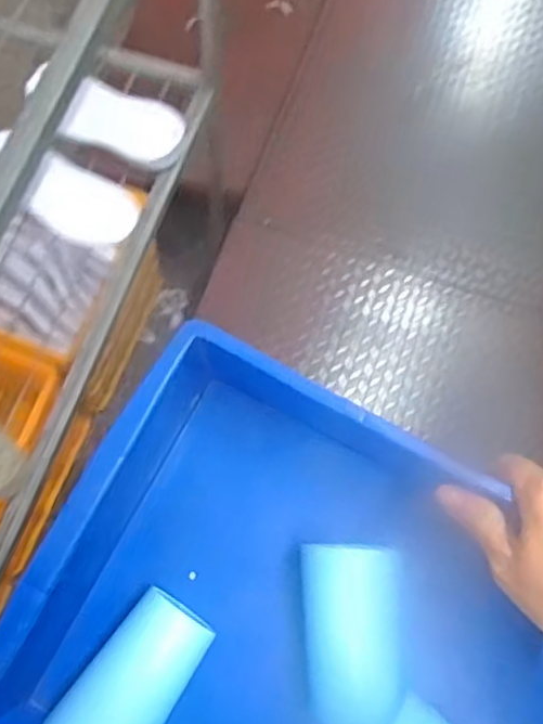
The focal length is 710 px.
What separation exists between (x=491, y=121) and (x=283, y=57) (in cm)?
49.6

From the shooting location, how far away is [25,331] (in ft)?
5.40

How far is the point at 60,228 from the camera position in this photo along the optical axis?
3.743ft

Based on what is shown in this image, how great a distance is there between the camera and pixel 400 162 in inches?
62.92

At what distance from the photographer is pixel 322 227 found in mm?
1557

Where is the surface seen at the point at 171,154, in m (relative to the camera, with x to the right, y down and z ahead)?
(-0.171, -0.339, 1.169)

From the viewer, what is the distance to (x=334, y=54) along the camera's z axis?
1.71m

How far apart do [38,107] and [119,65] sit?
584 millimetres

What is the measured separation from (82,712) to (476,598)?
0.25m

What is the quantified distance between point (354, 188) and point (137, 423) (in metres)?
1.27

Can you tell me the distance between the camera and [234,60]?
1683 mm

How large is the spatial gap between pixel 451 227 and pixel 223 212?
49.0 cm

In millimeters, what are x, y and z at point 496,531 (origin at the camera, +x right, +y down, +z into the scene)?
(117, 91, 383)

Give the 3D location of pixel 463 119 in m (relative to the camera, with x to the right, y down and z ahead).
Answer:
(0.412, -0.530, 1.637)

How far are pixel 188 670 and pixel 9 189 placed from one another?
477 mm

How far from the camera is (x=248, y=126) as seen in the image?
5.300 ft

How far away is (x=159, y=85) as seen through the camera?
4.039ft

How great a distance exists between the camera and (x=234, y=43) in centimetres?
169.2
